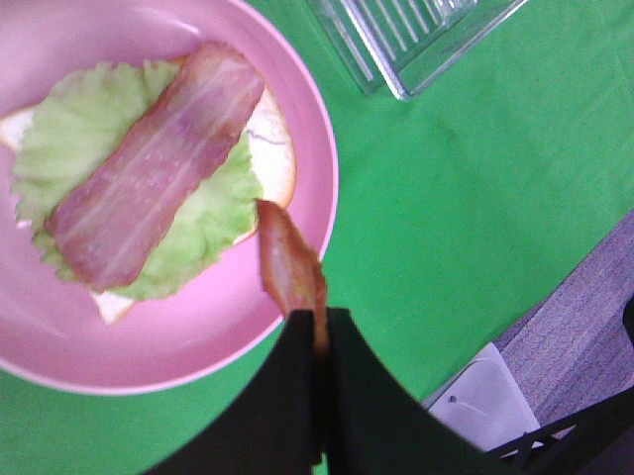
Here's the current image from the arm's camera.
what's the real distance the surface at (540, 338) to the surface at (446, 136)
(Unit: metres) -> 1.138m
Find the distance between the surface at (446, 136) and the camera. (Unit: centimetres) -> 35.1cm
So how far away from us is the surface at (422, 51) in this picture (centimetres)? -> 33.5cm
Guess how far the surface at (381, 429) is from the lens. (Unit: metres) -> 0.070m
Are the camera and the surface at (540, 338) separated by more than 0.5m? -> yes
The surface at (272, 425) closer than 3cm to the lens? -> no
